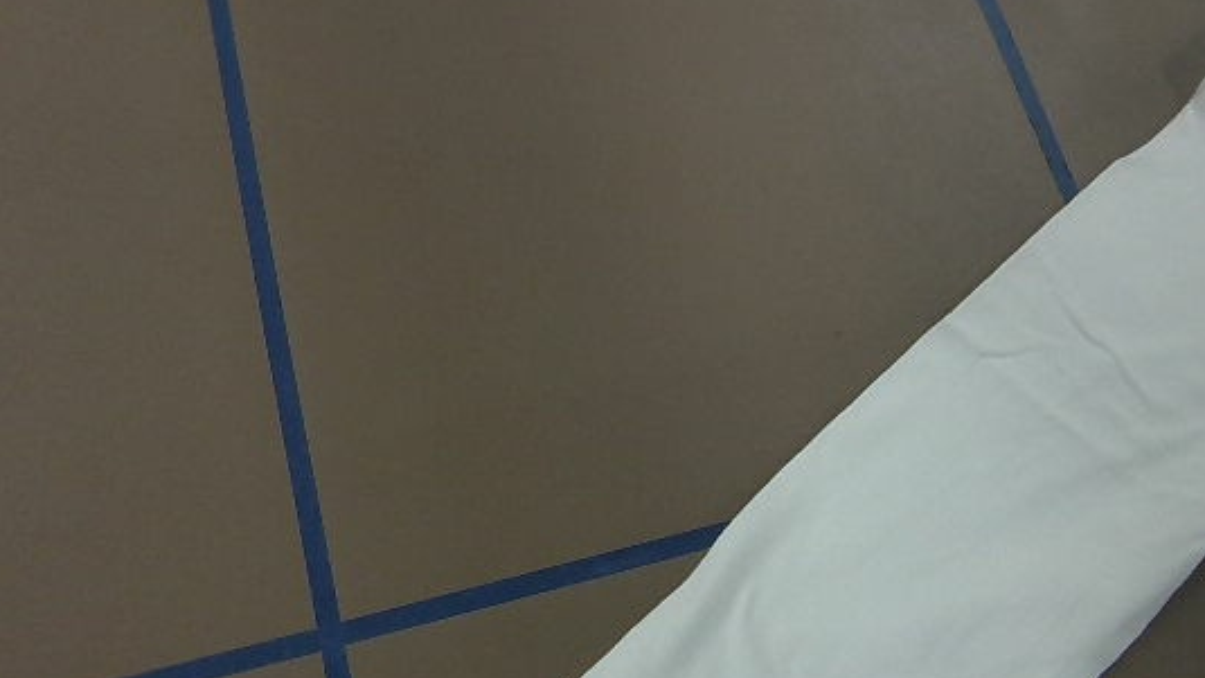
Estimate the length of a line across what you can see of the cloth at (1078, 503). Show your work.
Real span: about 15.9 cm
Opposite edges: (917, 343), (1169, 593)
Span in the image = sqrt((1169 - 917)^2 + (593 - 343)^2) = 355 px
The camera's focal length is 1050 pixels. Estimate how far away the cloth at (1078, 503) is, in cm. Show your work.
Depth = focal length * real span / span in the image = 1050 * 15.9 / 355 = 47.0 cm
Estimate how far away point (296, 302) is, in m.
0.49
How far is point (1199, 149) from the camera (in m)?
0.55
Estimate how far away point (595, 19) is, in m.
0.55
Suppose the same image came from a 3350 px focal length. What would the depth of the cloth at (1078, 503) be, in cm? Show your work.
Depth = focal length * real span / span in the image = 3350 * 15.9 / 355 = 150.0 cm
